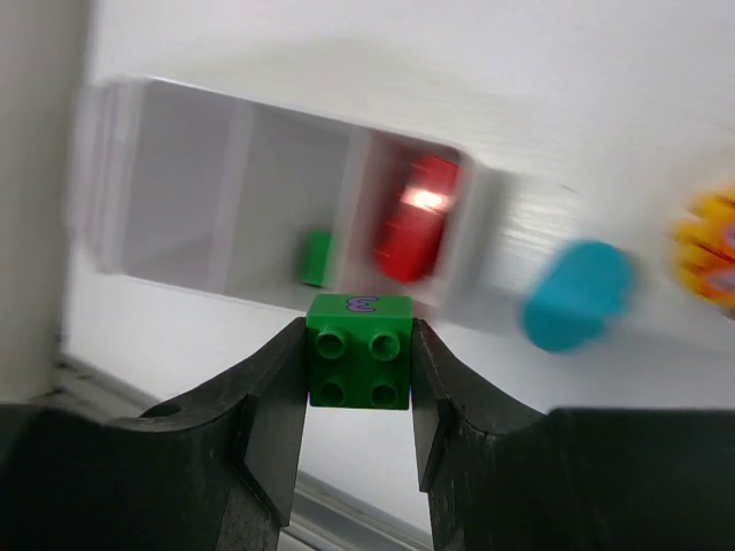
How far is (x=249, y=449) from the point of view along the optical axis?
0.077m

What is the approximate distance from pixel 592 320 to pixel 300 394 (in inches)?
6.44

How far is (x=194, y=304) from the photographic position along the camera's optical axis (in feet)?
1.243

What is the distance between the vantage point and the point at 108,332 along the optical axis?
428 millimetres

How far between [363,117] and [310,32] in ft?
0.254

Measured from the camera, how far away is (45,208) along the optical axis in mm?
458

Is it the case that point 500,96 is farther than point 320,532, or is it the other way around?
point 320,532

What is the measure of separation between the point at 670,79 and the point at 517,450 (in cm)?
26.3

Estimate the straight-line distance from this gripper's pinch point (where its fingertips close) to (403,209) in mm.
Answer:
94

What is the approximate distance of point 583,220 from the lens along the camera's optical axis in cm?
25.2

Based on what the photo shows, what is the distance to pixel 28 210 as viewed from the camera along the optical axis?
446 mm

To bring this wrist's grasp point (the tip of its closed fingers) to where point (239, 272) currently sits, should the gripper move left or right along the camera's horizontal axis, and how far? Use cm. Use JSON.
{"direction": "left", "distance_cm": 6.3}

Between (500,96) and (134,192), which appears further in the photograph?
(500,96)

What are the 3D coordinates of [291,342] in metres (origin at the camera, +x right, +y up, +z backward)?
(-0.023, -0.018, -0.118)

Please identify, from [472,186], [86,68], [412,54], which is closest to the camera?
[472,186]

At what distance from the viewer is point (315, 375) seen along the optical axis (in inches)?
5.23

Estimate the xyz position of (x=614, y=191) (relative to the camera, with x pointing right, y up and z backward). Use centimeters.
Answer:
(13.0, 4.5, -24.5)

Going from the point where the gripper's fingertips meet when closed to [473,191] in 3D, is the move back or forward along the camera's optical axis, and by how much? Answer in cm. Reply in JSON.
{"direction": "forward", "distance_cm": 6.6}

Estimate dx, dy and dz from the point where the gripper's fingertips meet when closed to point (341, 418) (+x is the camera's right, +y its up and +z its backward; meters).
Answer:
(-0.020, -0.087, -0.176)

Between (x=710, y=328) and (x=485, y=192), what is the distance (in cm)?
13.8

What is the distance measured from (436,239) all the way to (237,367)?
141 mm

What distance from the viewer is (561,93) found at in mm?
254

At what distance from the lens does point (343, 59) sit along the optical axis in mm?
309

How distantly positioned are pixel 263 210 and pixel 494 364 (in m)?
0.164

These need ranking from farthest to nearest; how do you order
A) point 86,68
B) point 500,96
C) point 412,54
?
point 86,68 → point 412,54 → point 500,96

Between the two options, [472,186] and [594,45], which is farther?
[594,45]

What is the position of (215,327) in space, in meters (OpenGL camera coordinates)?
(-0.134, -0.046, -0.371)
